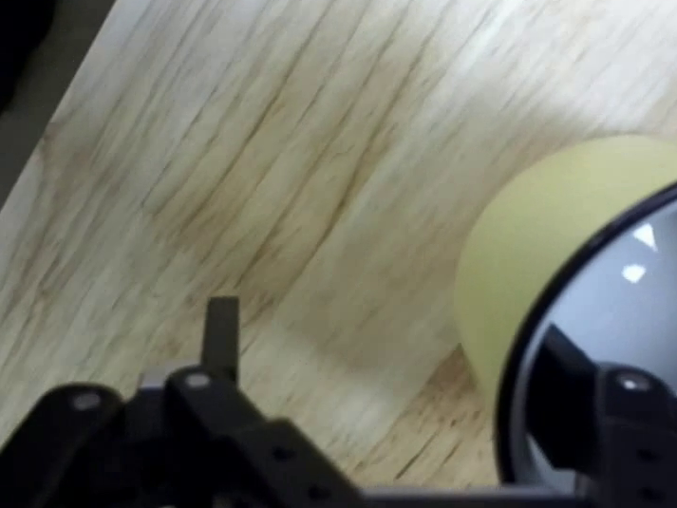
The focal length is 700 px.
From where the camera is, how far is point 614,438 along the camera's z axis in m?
0.105

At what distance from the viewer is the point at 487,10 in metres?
0.192

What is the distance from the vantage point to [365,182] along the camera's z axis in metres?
0.203

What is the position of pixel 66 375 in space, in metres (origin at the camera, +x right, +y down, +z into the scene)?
(-0.088, 0.040, 0.218)

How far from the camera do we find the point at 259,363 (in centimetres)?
21.7

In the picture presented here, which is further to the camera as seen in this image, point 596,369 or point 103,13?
point 103,13

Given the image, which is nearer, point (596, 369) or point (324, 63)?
point (596, 369)

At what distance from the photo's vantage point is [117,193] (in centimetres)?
20.3

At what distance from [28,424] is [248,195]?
0.111 meters

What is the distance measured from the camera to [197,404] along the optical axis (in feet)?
0.372

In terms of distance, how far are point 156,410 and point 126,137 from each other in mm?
106

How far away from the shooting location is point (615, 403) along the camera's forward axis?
0.404ft

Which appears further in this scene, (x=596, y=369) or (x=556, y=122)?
(x=556, y=122)

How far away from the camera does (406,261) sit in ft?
0.685

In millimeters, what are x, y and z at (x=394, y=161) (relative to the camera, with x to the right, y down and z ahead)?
(15, -26, 202)

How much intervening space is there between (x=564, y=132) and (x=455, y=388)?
81mm

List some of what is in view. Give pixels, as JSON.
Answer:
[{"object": "mug", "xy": [511, 241]}]
